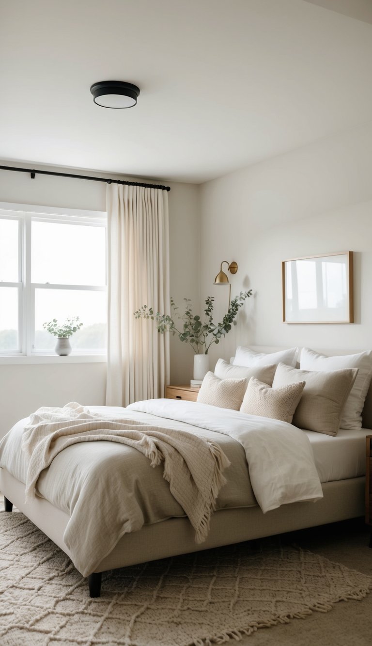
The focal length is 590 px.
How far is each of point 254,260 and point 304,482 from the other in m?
2.63

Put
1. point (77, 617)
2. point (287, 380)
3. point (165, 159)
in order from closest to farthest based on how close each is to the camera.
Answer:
1. point (77, 617)
2. point (287, 380)
3. point (165, 159)

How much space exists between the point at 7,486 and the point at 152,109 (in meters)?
2.68

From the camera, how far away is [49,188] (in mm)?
5418

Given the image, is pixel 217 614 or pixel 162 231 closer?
pixel 217 614

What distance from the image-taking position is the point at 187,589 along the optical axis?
2738 millimetres

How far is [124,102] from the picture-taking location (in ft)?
12.1

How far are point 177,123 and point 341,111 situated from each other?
3.76 ft

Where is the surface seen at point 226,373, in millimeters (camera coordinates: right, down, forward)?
(316, 394, 4617)

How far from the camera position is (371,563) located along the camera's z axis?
3072mm

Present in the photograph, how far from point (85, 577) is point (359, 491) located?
1681mm

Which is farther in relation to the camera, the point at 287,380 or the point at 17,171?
the point at 17,171

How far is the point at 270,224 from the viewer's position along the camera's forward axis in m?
5.13

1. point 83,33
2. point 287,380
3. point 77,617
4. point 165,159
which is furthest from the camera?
point 165,159

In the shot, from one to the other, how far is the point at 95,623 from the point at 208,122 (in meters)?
3.29

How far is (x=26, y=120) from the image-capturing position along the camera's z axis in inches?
165

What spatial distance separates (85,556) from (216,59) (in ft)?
8.63

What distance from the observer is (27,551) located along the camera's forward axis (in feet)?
10.7

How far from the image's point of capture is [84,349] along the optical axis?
222 inches

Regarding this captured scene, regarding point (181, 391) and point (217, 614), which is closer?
point (217, 614)

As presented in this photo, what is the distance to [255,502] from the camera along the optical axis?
305 cm

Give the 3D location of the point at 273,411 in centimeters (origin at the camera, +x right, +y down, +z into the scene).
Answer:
(54, 54, 361)

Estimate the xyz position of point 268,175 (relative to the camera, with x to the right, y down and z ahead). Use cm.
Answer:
(72, -128, 514)
